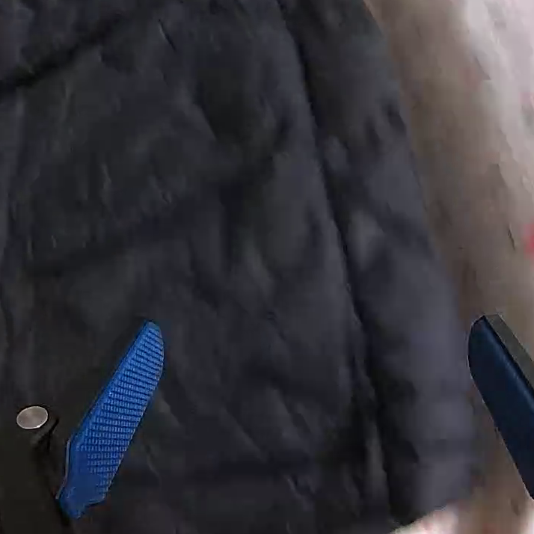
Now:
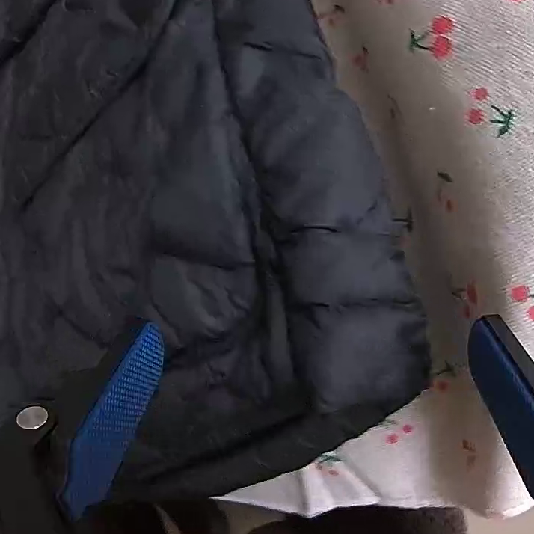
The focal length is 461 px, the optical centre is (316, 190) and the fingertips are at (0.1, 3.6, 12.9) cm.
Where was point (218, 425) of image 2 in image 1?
[293, 522]
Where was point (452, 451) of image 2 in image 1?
out of view
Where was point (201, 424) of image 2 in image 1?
[272, 520]
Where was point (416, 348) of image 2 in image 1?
[475, 472]
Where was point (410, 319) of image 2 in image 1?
[477, 459]
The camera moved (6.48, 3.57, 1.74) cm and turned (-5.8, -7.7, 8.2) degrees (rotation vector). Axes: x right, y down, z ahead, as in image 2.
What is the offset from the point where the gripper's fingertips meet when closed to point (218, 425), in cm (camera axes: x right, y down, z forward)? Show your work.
Match in image 1: (293, 522)
Lens distortion: too large to triangulate
Estimated depth ≈ 14.7 cm
Right of the camera ≈ -3.5 cm
Down from the camera ≈ 8.4 cm
From the fingertips = (right, down, depth) - fingertips = (-3.5, 8.4, 14.7) - (0.1, 3.6, 12.9) = (-3.6, 4.8, 1.8) cm
If I closed now, would that point be between the fingertips? no
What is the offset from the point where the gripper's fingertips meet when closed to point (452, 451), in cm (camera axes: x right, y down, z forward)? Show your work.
Match in image 1: out of view, so can't triangulate
Estimated depth ≈ 13.6 cm
Right of the camera ≈ 4.7 cm
Down from the camera ≈ 9.0 cm
From the fingertips = (right, down, depth) - fingertips = (4.7, 9.0, 13.6) - (0.1, 3.6, 12.9) = (4.6, 5.4, 0.7) cm
If I closed now, would that point be between the fingertips? no
